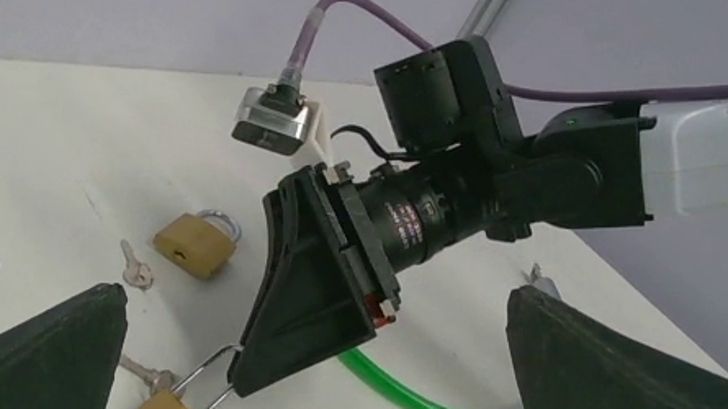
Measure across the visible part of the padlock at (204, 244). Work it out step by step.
True span ≈ 4.9 cm
Endpoints: (178, 219), (224, 264)
Span in the image = √((224 − 178)² + (264 − 219)²) = 64 px
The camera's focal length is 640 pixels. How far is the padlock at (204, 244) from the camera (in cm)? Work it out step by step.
Distance from the camera = focal length × true span ÷ span in the image = 640 × 4.9 ÷ 64 = 49.0 cm
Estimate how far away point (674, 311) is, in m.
0.786
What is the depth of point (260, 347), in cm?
34.1
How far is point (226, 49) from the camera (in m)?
0.690
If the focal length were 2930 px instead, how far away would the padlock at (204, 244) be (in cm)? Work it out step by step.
Distance from the camera = focal length × true span ÷ span in the image = 2930 × 4.9 ÷ 64 = 224.3 cm
